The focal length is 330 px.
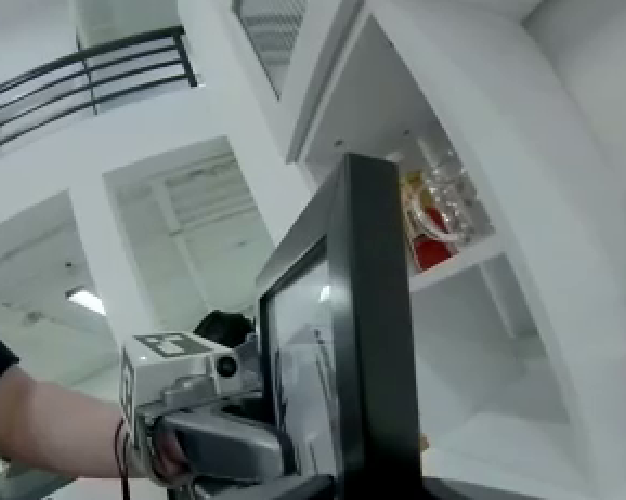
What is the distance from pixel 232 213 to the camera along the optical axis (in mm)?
3270

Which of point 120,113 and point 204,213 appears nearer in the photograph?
point 120,113

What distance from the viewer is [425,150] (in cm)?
55.3

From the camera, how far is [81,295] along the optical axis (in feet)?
9.52

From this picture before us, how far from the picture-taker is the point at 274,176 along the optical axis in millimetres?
1494

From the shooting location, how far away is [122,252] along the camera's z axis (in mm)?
1747

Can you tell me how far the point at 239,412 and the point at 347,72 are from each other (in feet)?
1.15

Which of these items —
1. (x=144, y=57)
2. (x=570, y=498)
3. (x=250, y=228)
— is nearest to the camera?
(x=570, y=498)

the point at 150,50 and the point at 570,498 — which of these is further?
the point at 150,50

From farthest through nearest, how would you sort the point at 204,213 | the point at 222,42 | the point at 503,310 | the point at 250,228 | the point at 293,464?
the point at 250,228
the point at 204,213
the point at 222,42
the point at 503,310
the point at 293,464

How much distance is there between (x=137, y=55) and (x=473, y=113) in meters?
3.10

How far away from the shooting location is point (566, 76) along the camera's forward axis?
1.049ft

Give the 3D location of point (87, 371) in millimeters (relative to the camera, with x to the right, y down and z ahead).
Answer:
(-2897, 1368, 3677)

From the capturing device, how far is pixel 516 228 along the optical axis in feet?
0.70

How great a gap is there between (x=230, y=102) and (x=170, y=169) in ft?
2.25

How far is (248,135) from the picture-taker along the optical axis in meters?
1.68

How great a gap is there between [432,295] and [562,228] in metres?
0.27

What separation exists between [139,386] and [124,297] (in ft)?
5.56

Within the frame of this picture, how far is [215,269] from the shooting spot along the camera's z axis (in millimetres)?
4071

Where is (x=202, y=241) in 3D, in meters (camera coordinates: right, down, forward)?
(-1.143, -0.108, 3.457)

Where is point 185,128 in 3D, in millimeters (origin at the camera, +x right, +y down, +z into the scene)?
(-811, -774, 2085)

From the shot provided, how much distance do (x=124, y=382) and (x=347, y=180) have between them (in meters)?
0.25

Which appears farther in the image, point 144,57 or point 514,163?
point 144,57
